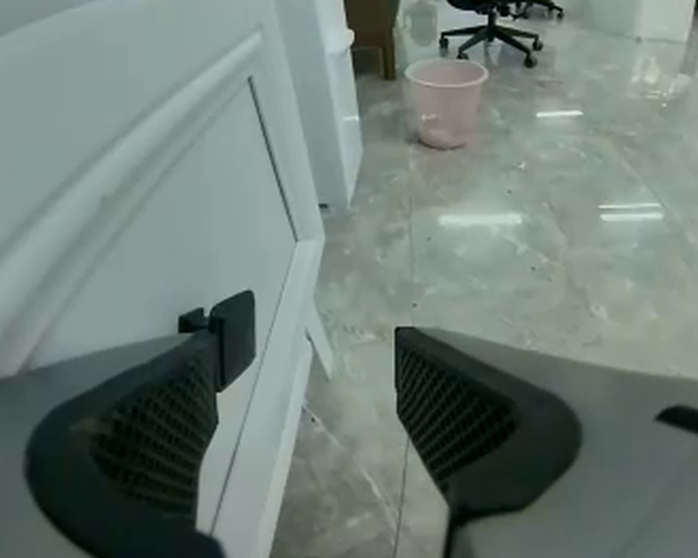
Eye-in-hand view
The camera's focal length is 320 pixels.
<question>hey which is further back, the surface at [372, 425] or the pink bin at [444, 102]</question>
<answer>pink bin at [444, 102]</answer>
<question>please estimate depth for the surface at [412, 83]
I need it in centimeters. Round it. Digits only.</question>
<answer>89</answer>
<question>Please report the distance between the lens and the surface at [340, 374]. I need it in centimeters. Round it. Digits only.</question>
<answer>67</answer>
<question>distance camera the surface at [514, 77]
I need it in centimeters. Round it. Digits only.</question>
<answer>136</answer>
